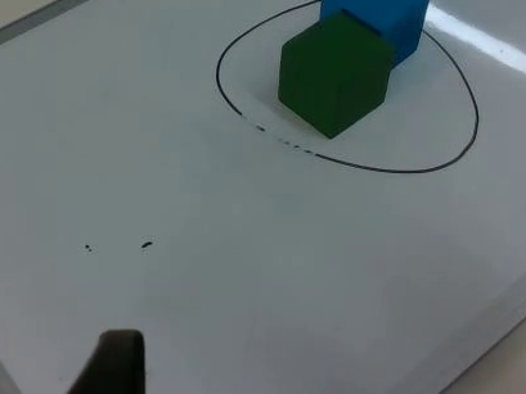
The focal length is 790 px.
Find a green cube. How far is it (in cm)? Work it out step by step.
Pixel: (335, 66)
Endpoints: (300, 116), (367, 29)
Size in the image = √((367 - 300)² + (116 - 29)²) = 110 px
Physical size ≈ 6.8 cm
Distance from the camera = focal length × physical size / size in the image = 790 × 6.8 / 110 = 48.8 cm
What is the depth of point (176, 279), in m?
0.446
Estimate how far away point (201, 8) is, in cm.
59.9
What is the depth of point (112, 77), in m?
0.556
